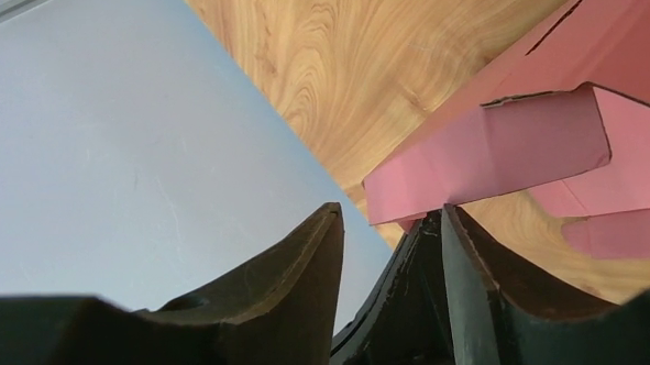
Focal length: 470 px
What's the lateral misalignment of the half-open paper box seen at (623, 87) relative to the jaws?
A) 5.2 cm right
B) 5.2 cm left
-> A) 5.2 cm right
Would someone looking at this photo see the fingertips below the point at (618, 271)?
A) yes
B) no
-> B) no
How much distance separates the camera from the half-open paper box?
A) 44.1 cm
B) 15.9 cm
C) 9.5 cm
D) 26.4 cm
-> C) 9.5 cm
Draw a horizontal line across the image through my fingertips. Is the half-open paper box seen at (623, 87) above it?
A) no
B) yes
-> B) yes
